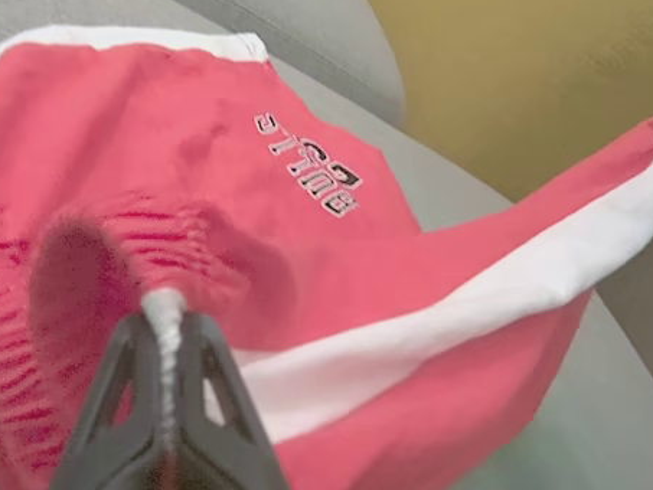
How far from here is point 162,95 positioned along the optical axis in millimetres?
271

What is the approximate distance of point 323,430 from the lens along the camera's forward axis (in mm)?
150

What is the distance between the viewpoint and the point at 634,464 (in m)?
0.436

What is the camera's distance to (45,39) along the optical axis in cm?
23.4

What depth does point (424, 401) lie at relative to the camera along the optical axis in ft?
0.567

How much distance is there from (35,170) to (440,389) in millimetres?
116

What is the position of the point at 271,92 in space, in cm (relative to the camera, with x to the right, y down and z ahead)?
(-2.8, -7.6, 35.9)

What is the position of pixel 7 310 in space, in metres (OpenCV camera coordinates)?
(-0.065, 0.013, 0.135)

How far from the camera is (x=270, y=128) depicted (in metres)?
0.322

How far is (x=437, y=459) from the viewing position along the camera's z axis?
17.1cm

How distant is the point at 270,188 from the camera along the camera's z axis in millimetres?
285

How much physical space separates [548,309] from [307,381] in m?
0.090

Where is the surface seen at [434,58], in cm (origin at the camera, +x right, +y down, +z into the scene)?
(11.8, -21.2, 85.8)

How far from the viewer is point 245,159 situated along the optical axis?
28.4 cm

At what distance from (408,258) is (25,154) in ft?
0.357

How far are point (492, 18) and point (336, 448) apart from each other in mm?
753
